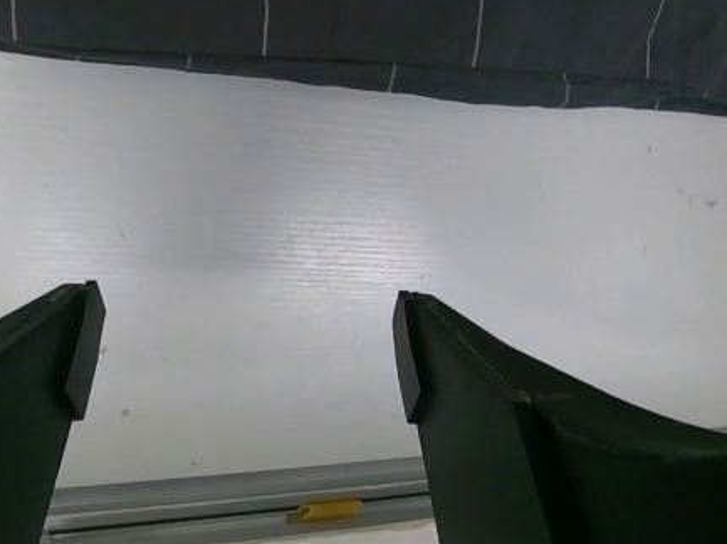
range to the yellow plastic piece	393 millimetres
